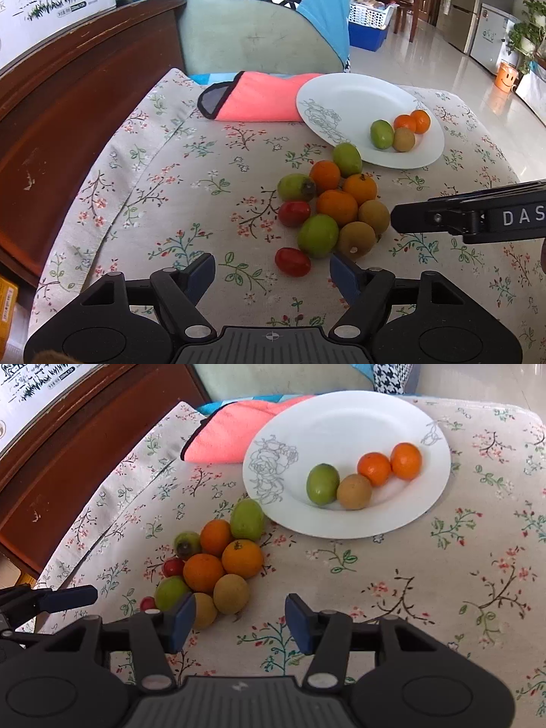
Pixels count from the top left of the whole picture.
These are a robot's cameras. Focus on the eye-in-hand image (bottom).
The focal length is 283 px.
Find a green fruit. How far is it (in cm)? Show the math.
Pixel: (323, 484)
Endpoints: (306, 481), (338, 488)
Span in pixels = √((338 − 306)² + (488 − 481)²) = 33 px
Real span ≈ 2.6 cm
Distance = focal length × real span ÷ span in pixels = 283 × 2.6 ÷ 33 = 22.3 cm
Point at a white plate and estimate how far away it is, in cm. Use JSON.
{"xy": [341, 419], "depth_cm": 28.4}
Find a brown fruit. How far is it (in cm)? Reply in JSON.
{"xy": [353, 492], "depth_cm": 20.2}
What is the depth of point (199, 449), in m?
0.339
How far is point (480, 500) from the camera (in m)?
0.172
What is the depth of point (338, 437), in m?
0.273
